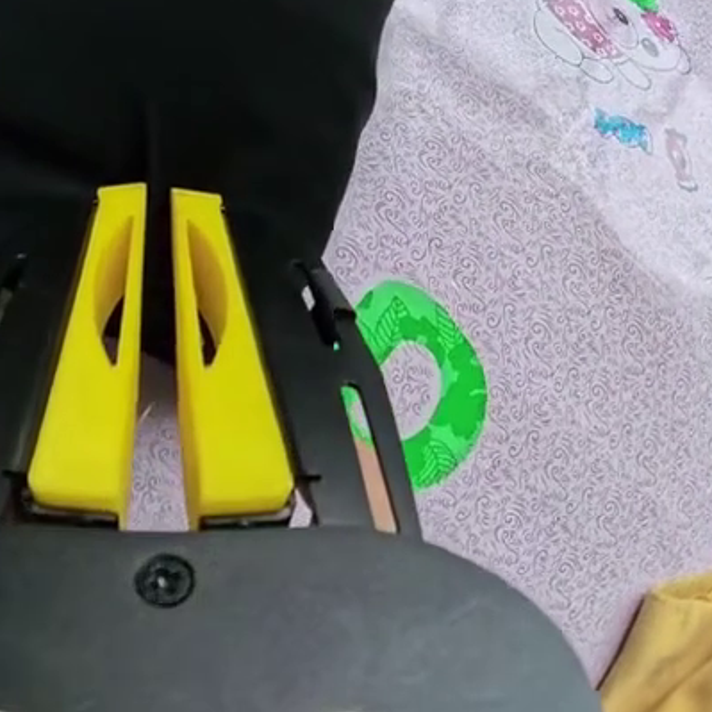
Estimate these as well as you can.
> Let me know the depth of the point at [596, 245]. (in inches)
About 23.9 inches from the camera.
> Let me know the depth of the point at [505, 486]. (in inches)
About 22.5 inches from the camera.
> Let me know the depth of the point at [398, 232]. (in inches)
About 21.9 inches from the camera.
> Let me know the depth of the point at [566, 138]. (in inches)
About 24.0 inches from the camera.
